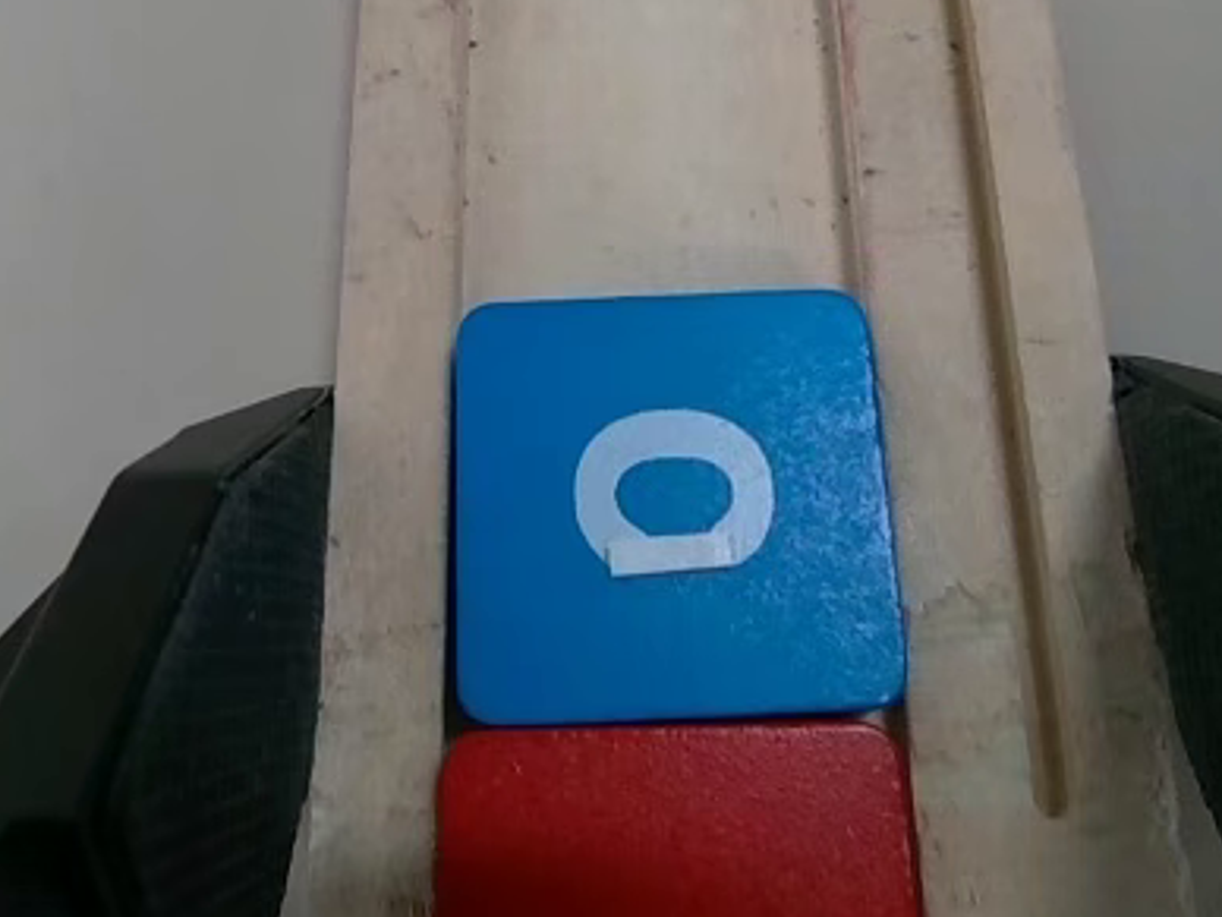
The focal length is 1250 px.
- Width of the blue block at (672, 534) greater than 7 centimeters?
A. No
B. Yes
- A
